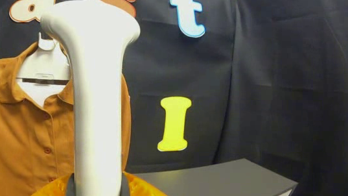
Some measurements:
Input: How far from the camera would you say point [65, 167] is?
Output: 43.4 cm
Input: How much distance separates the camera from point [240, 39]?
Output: 115.5 cm
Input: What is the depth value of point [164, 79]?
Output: 99.5 cm
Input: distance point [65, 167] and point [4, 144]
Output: 16.3 cm
